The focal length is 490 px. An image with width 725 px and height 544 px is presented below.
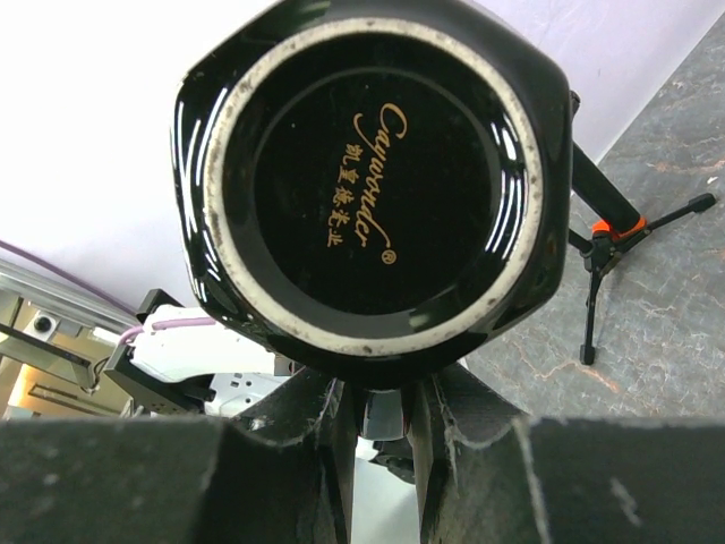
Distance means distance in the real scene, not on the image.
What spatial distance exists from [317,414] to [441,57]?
0.059m

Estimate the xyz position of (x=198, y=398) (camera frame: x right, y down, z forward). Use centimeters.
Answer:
(-17.0, 13.2, 51.9)

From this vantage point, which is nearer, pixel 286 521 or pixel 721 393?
pixel 286 521

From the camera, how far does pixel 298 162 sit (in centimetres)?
8.2

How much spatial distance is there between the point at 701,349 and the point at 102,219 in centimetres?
79.6

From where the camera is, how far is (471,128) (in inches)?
3.16

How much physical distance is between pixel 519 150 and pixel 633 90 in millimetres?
753

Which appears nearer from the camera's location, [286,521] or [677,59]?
[286,521]

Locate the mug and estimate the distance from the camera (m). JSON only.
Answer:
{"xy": [370, 170], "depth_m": 0.083}

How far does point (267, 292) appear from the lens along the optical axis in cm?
7.6

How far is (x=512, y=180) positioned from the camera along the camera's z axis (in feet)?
0.257

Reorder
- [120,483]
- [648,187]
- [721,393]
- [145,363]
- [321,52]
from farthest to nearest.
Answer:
[648,187] → [145,363] → [721,393] → [321,52] → [120,483]

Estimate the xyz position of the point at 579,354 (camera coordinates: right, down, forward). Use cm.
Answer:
(24.6, 9.3, 53.9)

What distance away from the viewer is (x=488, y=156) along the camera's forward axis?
0.081m

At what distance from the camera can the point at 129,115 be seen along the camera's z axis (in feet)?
2.263

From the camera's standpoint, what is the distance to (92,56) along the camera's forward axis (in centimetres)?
65.1

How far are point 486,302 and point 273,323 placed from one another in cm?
3.4

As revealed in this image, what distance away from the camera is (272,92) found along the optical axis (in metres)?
0.076
